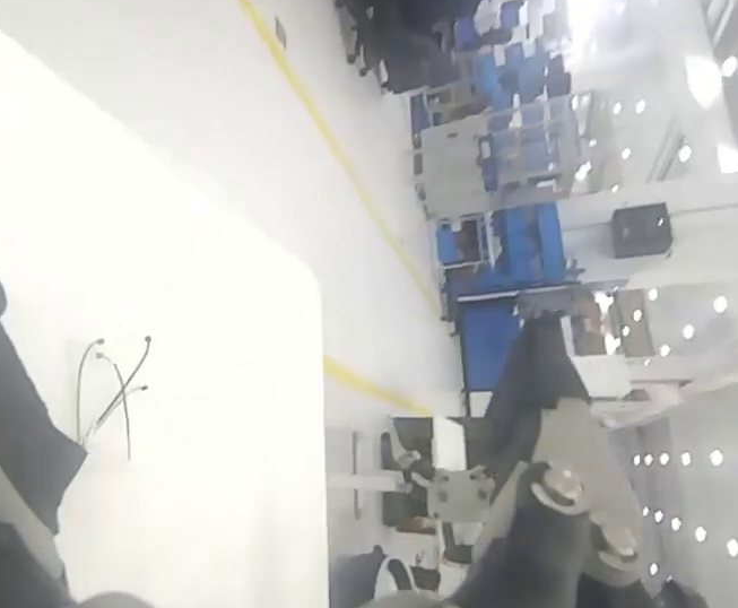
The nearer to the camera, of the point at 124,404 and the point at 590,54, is the point at 124,404.
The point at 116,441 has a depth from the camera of 0.38 metres.
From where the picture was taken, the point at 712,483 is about 6.44 metres away.
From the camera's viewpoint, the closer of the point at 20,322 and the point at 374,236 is the point at 20,322.
